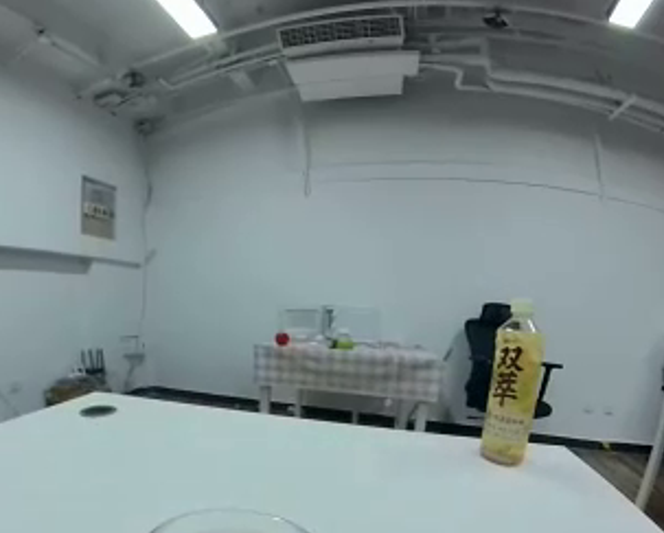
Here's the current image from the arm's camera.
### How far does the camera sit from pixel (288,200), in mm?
About 3091 mm.

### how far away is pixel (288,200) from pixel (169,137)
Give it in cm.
About 154.8 cm.

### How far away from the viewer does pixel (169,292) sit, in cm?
About 313.7 cm.

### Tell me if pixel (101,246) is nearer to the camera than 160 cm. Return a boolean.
False

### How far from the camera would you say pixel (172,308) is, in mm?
About 3111 mm.

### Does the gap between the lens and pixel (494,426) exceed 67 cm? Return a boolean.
False

